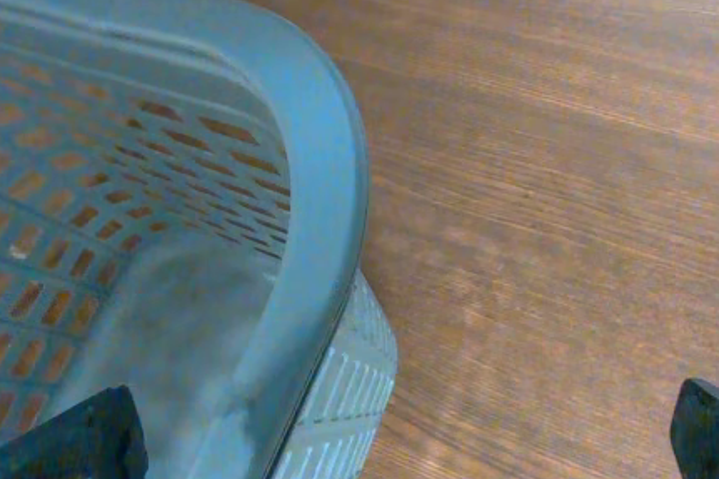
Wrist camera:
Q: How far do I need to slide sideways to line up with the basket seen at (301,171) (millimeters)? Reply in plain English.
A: Taken left-right from the claw, the basket seen at (301,171) is located 27 mm to the left.
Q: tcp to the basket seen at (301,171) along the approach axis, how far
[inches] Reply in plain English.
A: For the fingertips to be even with the basket seen at (301,171), the arm must advance 2.2 in.
